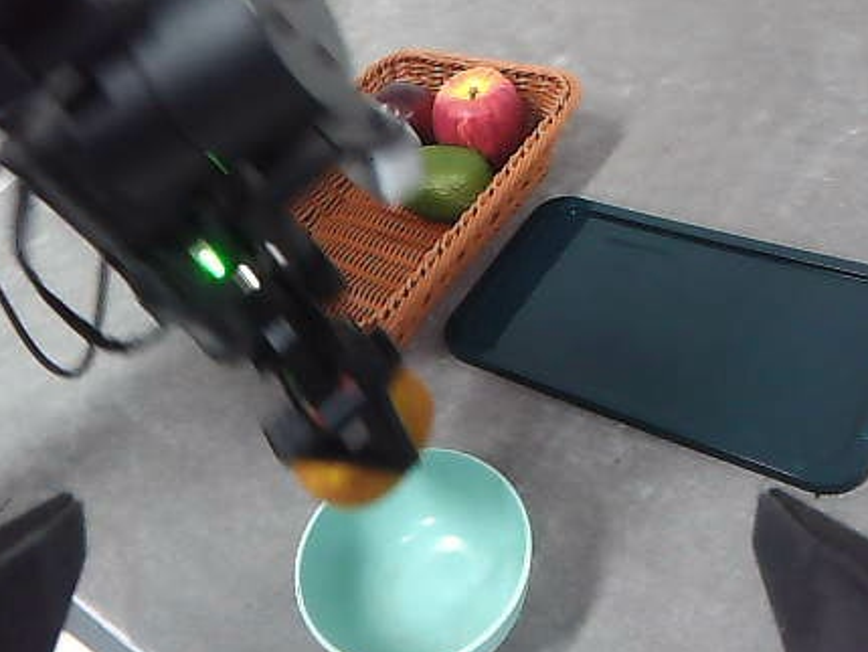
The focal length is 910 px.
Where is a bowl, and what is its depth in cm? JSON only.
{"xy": [417, 592], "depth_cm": 48.7}
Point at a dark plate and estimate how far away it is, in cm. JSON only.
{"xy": [690, 337], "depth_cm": 56.2}
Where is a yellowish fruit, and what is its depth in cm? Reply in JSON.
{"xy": [450, 185], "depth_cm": 64.1}
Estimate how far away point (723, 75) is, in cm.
74.1
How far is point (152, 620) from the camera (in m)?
0.521
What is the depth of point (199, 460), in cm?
59.4
